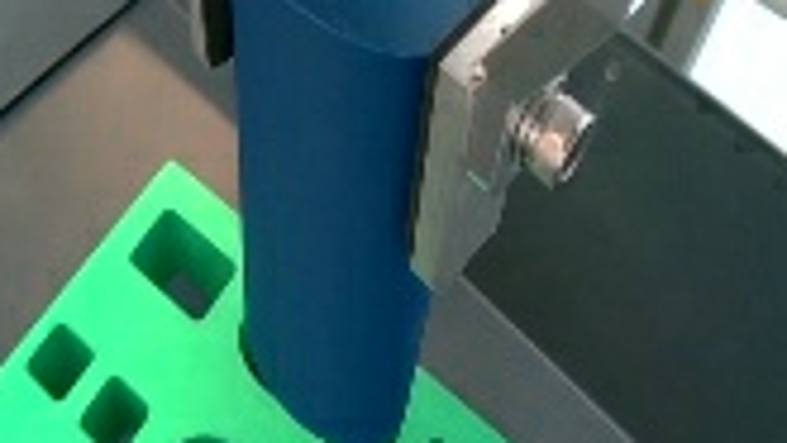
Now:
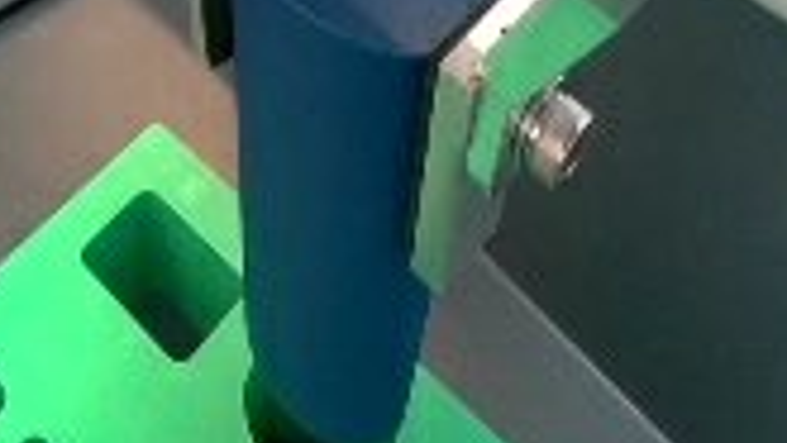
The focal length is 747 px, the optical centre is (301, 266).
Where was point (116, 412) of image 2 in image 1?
[162, 355]
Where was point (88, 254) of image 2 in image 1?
[134, 257]
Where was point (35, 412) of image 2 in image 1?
[113, 360]
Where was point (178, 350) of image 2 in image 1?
[197, 312]
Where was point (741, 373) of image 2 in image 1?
[563, 289]
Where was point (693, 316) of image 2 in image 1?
[533, 254]
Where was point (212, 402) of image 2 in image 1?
[219, 343]
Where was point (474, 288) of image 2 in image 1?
hidden
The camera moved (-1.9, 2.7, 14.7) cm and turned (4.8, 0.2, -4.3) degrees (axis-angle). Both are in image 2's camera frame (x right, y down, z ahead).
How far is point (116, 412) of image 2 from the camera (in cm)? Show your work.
In image 1: (162, 355)
Lens distortion: small, but non-square pixels can throw off triangulation
Depth ≈ 23.5 cm
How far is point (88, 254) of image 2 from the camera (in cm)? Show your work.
In image 1: (134, 257)
Lens distortion: small
Corrected for the turn = (134, 257) rotated by (-4.8, -0.2, 4.3) degrees = (130, 307)
Parallax in y = 307 - 254 = 53 px
Pixels from centre = 307 - 266 = 41 px
Depth = (focal length × move down - pixels from centre × move ahead) / parallax = (747 × 2.7 - 41 × 14.7) / 53 = (2016.9 - 602.7) / 53 = 1414.2 / 53 = 26.7 cm
